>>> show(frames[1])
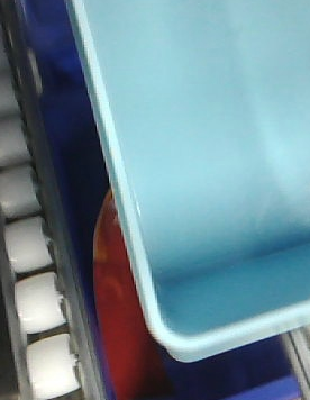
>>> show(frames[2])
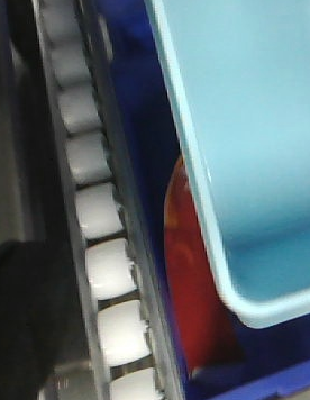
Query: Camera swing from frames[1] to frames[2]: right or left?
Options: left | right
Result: left
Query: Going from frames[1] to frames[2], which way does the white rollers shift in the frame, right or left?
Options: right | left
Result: right
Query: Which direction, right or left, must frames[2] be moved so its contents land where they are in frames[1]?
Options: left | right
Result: left
